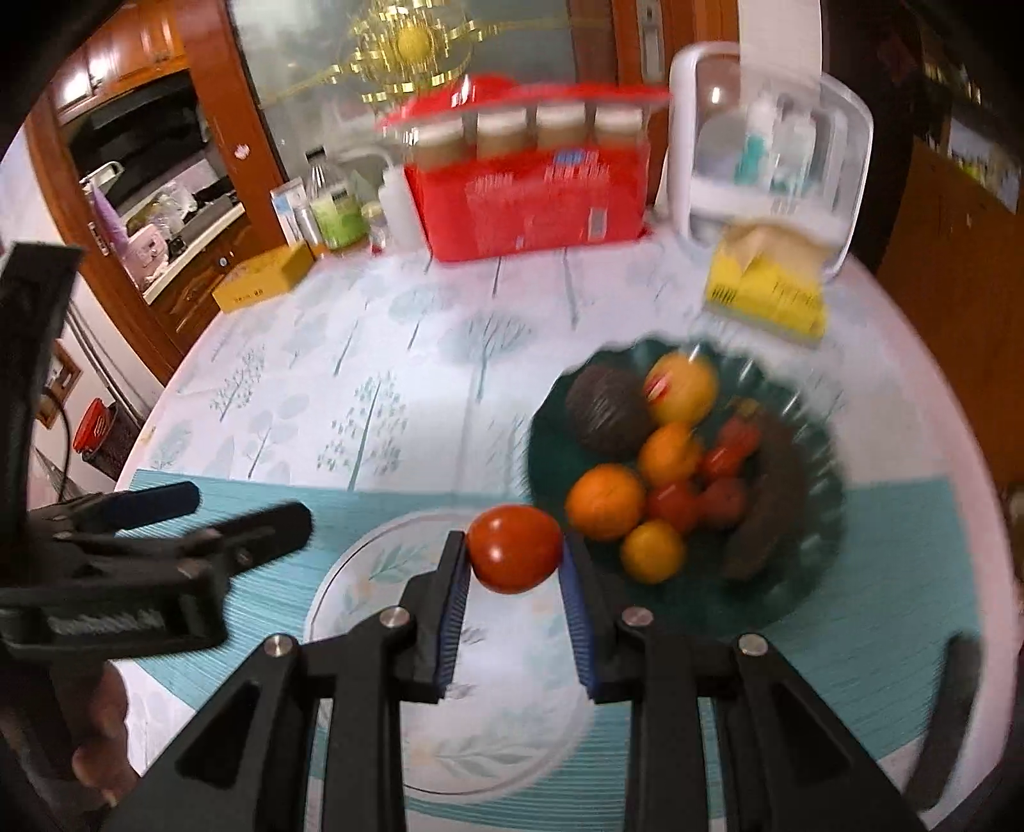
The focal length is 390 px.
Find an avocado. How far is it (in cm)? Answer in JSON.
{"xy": [605, 410], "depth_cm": 23.6}
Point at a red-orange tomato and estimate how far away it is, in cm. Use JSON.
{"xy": [516, 549], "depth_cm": 10.4}
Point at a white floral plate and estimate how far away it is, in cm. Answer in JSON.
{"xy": [359, 576], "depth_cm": 24.5}
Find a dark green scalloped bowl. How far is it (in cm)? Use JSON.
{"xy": [826, 512], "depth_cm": 19.6}
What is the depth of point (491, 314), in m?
0.387
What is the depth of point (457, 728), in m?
0.183
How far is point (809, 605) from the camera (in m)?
0.188
